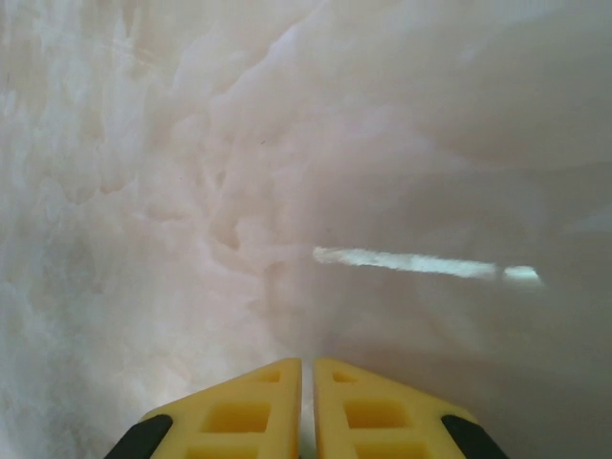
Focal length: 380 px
**Question:** What is the true 3D distance from the spot at <215, 302> to the spot at <103, 54>?
**Answer:** Around 0.118 meters.

**Question:** Depth estimate for the spot at <525, 175>, please.
**Answer:** Around 0.071 meters.

**Question:** Calculate the distance from the spot at <491, 282> to the spot at <142, 39>.
**Answer:** Around 0.144 meters.

**Question:** Estimate the true distance between the spot at <525, 175> and the spot at <458, 297>.
**Answer:** Around 0.027 meters.

**Question:** please estimate depth for the spot at <103, 54>
**Answer:** Around 0.157 meters.

